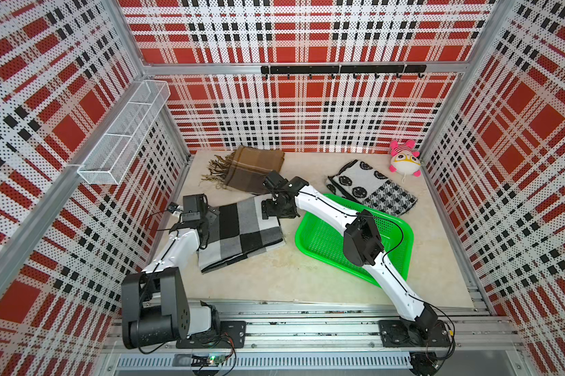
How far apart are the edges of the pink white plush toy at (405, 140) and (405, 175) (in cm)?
19.5
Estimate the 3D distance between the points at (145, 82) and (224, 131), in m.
0.382
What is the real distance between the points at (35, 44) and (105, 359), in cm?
83.8
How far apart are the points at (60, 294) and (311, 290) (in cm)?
67.2
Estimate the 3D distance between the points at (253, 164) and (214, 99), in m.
0.327
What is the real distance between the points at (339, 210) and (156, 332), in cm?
45.6
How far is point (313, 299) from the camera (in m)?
0.822
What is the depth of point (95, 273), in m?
0.711
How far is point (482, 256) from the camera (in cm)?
89.0
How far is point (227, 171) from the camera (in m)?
1.142
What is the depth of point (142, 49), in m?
0.873
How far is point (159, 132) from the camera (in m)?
1.069
